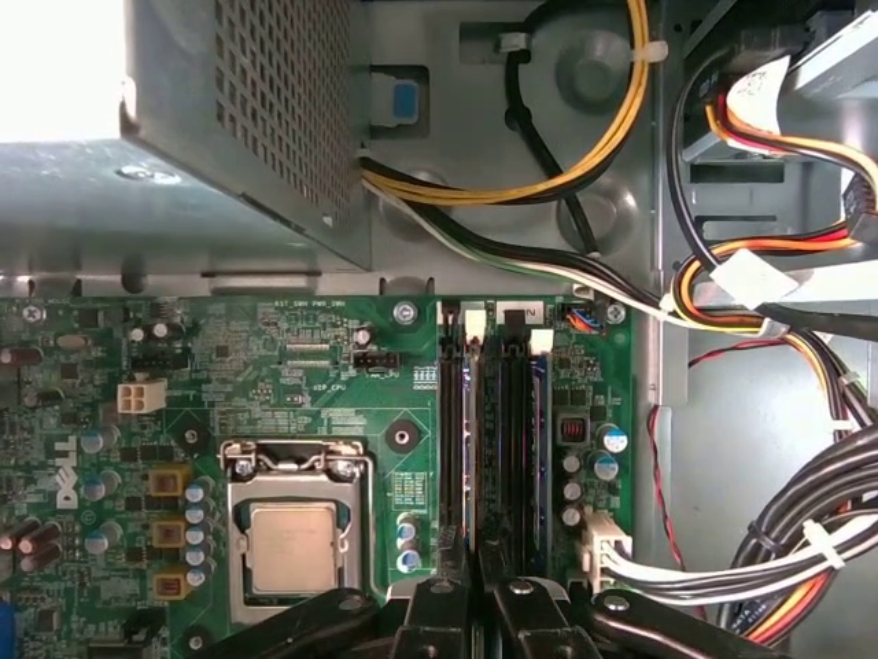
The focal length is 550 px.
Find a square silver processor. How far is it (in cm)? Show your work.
Pixel: (294, 536)
Edges: (292, 503), (292, 593)
Size in the image = 593 - 503 = 90 px
Real size ~ 3.2 cm
Distance = focal length * real size / size in the image = 550 * 3.2 / 90 = 19.6 cm
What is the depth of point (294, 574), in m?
0.188
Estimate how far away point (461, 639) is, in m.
0.080
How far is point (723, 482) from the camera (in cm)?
20.4
